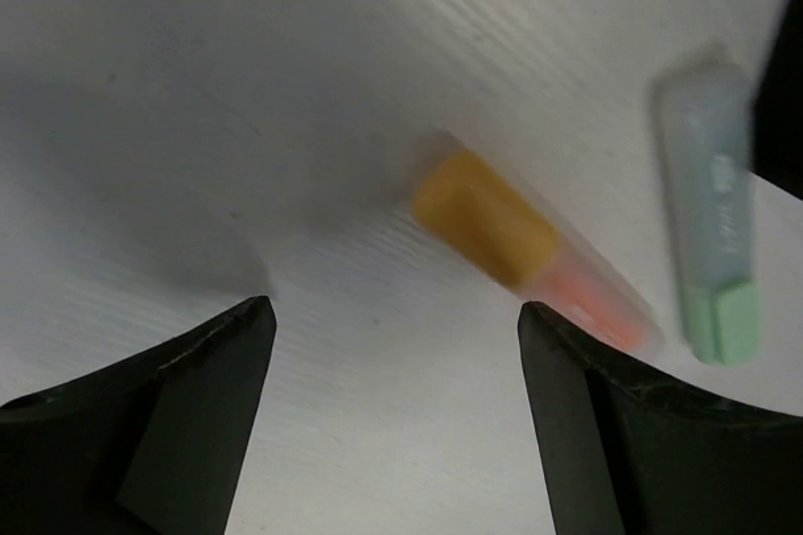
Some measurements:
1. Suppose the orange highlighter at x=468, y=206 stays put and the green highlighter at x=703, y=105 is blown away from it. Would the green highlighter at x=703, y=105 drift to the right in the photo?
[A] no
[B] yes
[B]
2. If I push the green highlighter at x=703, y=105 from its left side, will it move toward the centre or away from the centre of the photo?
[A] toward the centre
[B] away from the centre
[B]
